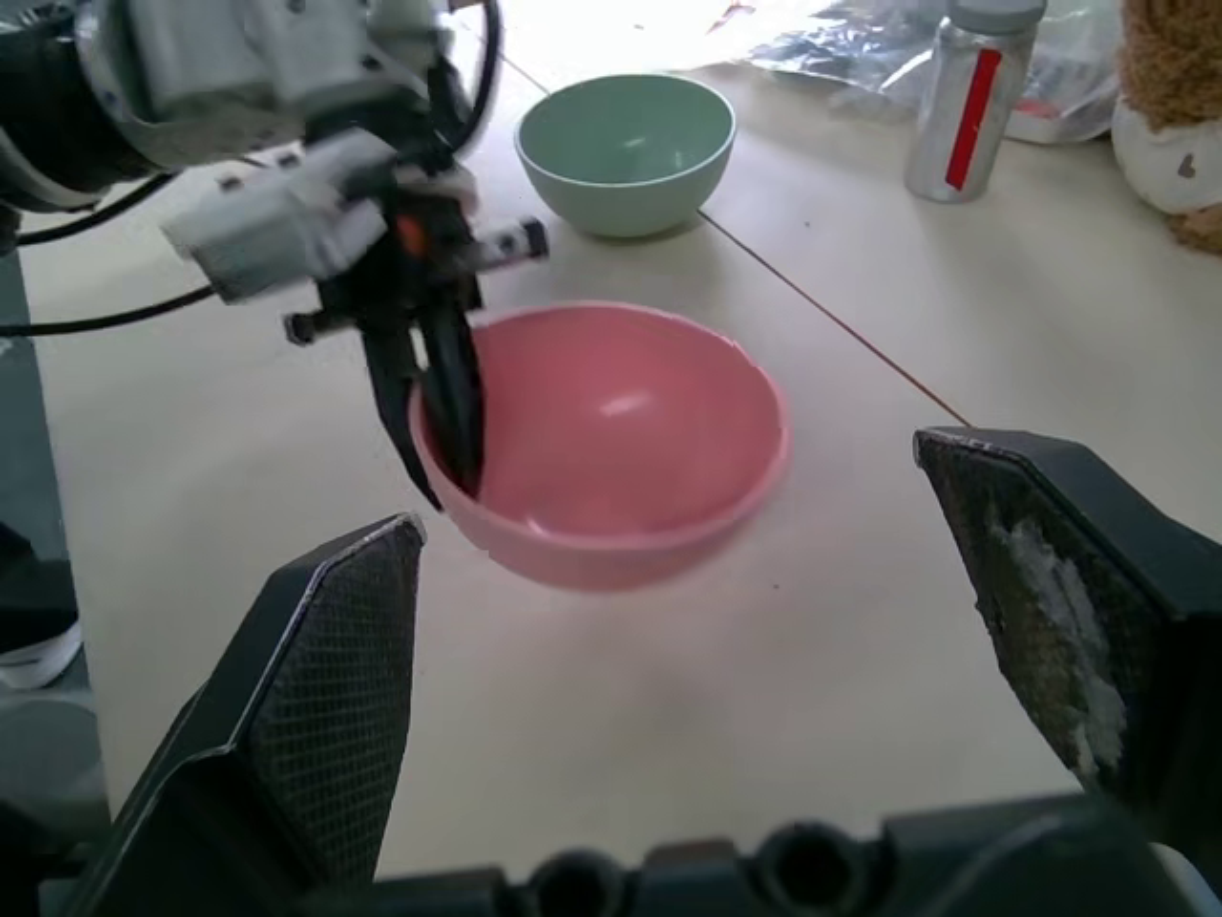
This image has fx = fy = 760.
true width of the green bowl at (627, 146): 5.1 inches
